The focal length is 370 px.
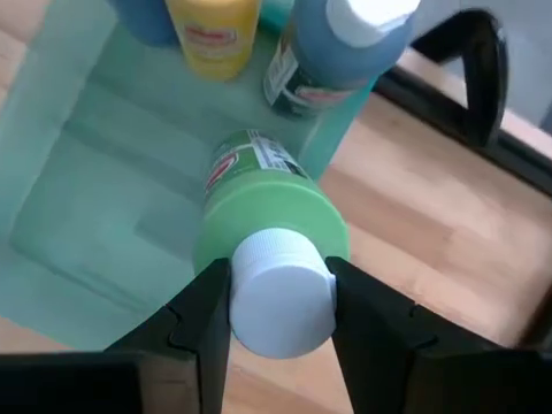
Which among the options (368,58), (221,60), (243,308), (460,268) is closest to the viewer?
(243,308)

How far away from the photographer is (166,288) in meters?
0.284

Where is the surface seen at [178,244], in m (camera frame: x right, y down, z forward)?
(-0.075, 0.029, 0.282)

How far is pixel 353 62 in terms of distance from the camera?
0.145 meters

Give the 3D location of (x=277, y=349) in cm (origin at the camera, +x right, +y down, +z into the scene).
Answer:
(0.0, 3.4, 8.9)

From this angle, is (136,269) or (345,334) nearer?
(345,334)

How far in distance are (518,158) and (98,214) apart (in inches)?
12.76

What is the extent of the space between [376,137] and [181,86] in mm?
154

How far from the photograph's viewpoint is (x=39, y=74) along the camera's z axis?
0.255m

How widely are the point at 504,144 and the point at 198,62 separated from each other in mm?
235

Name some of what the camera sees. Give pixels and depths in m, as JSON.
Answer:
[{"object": "green paint bottle", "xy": [269, 213], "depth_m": 0.103}]

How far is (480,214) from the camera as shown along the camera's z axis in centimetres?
31.3

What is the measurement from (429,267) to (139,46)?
28.3cm

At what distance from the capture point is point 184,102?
272mm

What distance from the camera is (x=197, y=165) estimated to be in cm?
27.8

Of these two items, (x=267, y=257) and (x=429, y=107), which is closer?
(x=267, y=257)

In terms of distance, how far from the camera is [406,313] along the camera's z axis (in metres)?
0.072

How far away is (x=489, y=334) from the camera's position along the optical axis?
1.066ft
